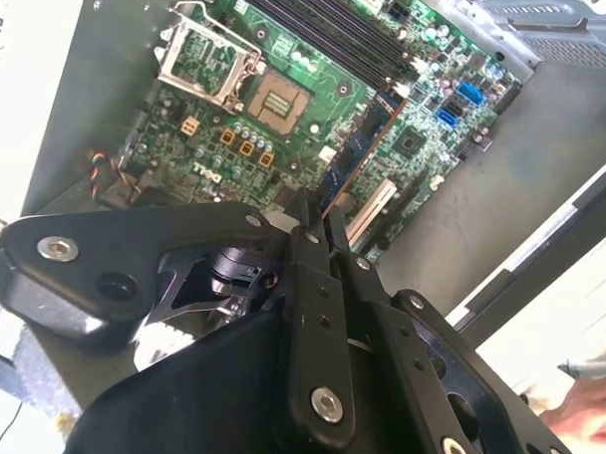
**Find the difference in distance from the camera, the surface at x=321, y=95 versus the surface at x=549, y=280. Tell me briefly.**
by 0.106 m

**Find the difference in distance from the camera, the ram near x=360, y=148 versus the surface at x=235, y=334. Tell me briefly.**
by 0.068 m

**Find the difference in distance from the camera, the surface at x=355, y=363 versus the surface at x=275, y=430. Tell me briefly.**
by 0.022 m

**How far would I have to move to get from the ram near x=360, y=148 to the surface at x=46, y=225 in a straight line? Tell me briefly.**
Around 0.105 m, point to point.

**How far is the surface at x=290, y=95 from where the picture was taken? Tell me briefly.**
Its depth is about 0.313 m.

